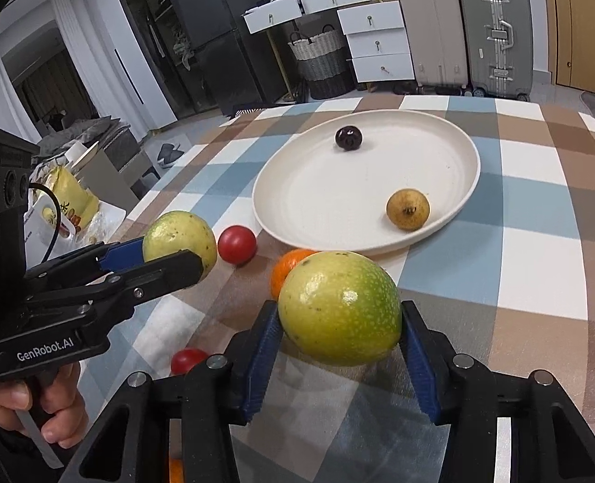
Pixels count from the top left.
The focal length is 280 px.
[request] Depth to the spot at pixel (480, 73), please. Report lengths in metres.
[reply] 0.993 metres.
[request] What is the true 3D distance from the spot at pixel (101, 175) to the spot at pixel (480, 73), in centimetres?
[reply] 186.9 centimetres.
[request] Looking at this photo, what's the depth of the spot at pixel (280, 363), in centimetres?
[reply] 16.3 centimetres.
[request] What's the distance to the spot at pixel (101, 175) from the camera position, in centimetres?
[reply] 104.3 centimetres.
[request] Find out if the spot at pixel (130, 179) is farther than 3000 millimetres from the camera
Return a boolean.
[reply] False
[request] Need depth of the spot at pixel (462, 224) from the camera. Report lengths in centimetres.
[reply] 17.6 centimetres.
